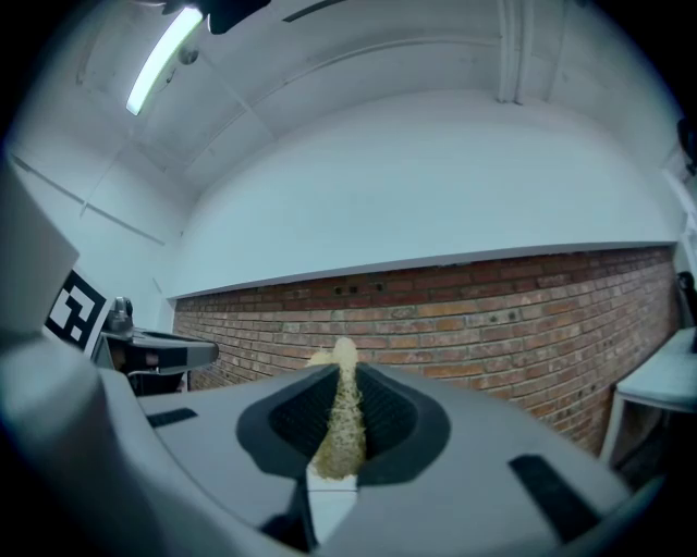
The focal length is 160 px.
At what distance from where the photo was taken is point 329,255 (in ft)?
2.20

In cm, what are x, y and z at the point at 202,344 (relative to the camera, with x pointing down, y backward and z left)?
(6.8, -13.5, 15.9)

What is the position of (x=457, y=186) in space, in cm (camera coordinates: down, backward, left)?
(-39.7, -56.2, -45.4)

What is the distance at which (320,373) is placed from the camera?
0.312ft

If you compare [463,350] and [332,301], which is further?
[332,301]

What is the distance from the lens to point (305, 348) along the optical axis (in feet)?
2.40

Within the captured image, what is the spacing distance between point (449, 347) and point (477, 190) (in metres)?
0.64

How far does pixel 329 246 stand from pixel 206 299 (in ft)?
4.28

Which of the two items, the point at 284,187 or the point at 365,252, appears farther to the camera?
the point at 284,187

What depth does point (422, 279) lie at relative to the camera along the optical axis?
0.65 m

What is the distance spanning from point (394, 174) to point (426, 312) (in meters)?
0.64

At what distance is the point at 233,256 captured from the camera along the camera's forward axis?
93.8 cm

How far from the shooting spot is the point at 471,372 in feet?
1.58

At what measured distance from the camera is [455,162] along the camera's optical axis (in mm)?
596

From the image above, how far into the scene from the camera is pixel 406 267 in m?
0.61

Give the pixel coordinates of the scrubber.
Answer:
(343, 419)

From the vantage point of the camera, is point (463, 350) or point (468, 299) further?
point (468, 299)

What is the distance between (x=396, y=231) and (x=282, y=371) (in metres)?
0.84
